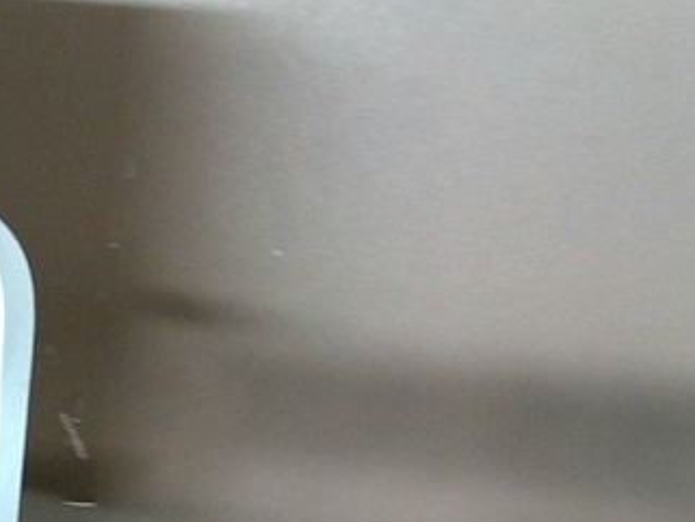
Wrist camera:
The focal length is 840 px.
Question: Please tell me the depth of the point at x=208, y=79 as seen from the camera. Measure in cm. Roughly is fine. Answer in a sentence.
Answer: It's roughly 26 cm from the lens.

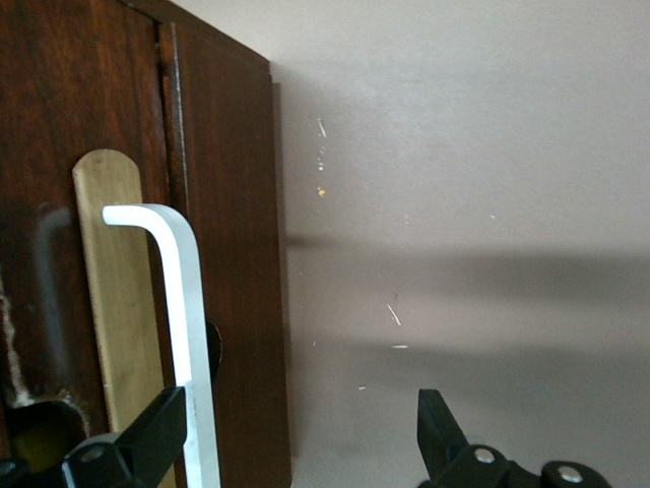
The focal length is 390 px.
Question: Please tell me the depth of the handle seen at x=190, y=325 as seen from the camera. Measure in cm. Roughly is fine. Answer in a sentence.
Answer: It's roughly 15 cm from the lens.

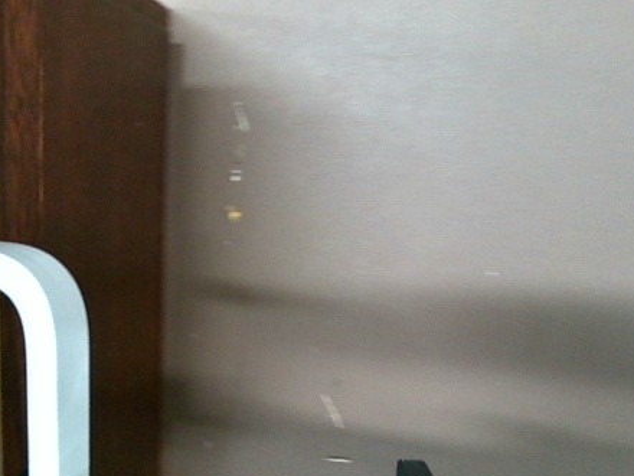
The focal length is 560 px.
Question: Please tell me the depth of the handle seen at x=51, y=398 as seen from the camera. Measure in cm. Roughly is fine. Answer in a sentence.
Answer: It's roughly 11 cm from the lens.

